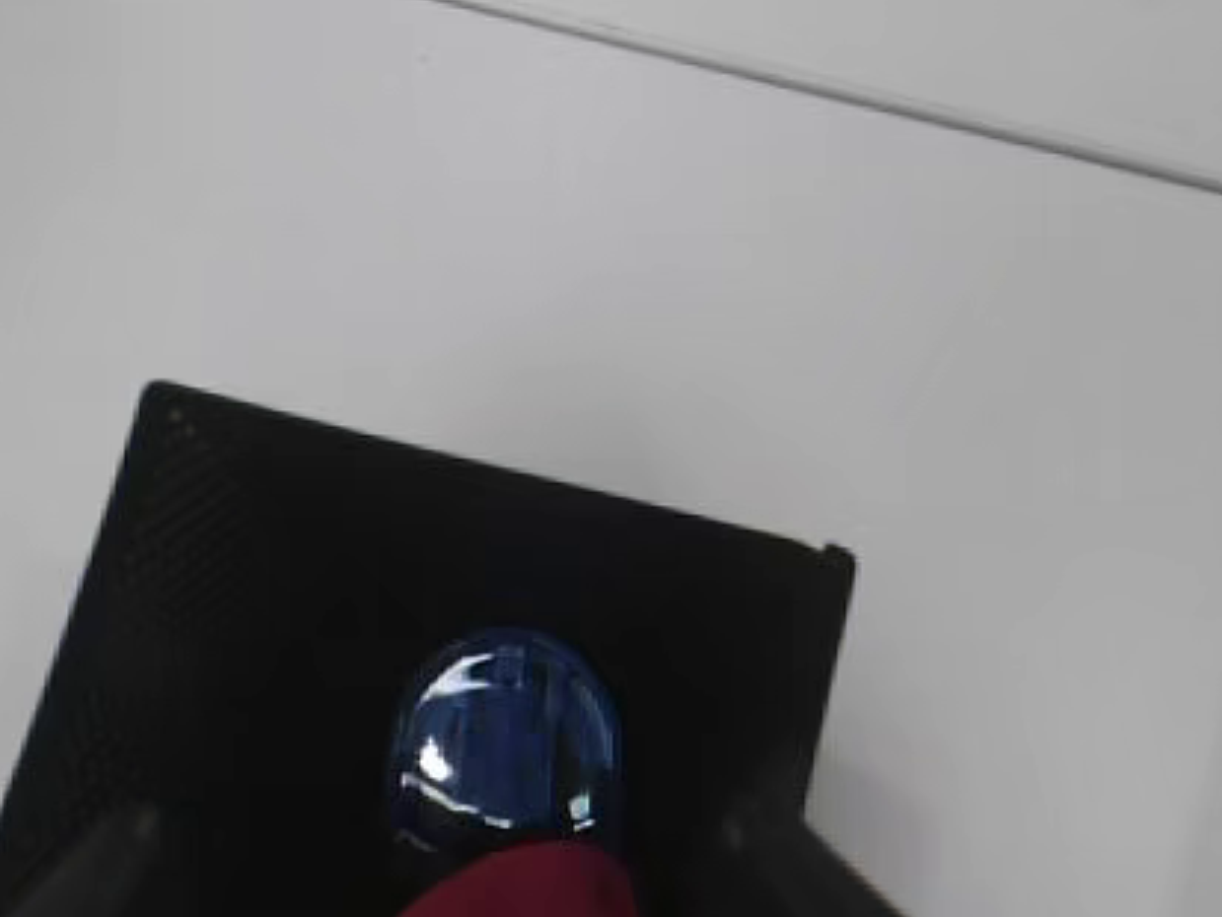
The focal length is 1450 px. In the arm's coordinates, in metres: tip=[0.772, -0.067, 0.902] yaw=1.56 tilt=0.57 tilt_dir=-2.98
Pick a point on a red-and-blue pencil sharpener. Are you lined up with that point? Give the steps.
Red-and-blue pencil sharpener: pixel (504, 909)
Where the gripper would land: (434, 837)
Offset right in the picture ≈ 0.006 m
Offset up in the picture ≈ -0.006 m
Picture right, in the arm's axes = (cos(yaw), sin(yaw)) = (cos(1.56), sin(1.56)) = (0.011, 1.000)
Picture up, in the arm's axes = (-sin(yaw), cos(yaw)) = (-1.000, 0.011)
Move = offset right × picture right + offset up × picture up = 0.006 × (0.011, 1.000) + (-0.006) × (-1.000, 0.011) = (0.006, 0.006) m
Target = tip + move = (0.772, -0.067) + (0.006, 0.006) = (0.778, -0.061) m
Distance to move = √(0.006² + 0.006²) = 0.008 m
Lined up (within 0.02 m)? 0.008 < 0.02, so yes
